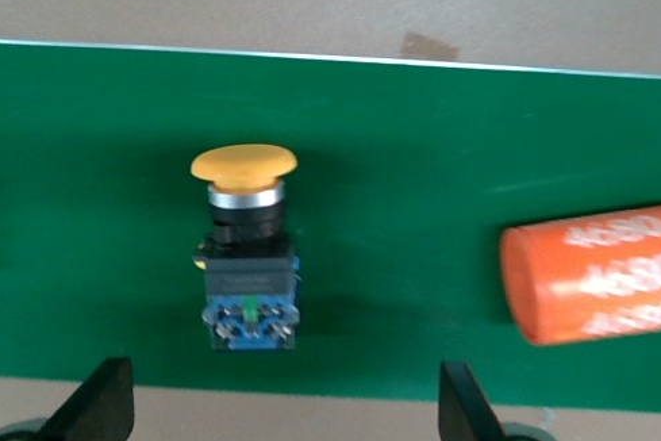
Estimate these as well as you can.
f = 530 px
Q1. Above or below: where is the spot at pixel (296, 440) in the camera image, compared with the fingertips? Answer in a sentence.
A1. The spot at pixel (296, 440) appears below the fingertips in the camera image.

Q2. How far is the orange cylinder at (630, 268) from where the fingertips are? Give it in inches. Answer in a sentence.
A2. The separation between the fingertips and the orange cylinder at (630, 268) measures 5.0 inches.

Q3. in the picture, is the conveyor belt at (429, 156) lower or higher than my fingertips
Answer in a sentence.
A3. In the picture, the conveyor belt at (429, 156) appears higher than the fingertips.

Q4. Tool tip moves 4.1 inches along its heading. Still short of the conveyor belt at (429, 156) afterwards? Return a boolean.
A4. false

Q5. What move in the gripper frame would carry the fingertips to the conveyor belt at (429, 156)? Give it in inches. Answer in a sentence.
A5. The hand-frame displacement from the fingertips to the conveyor belt at (429, 156) is 2.1 inches to the right, 2.6 inches up and 2.1 inches forward.

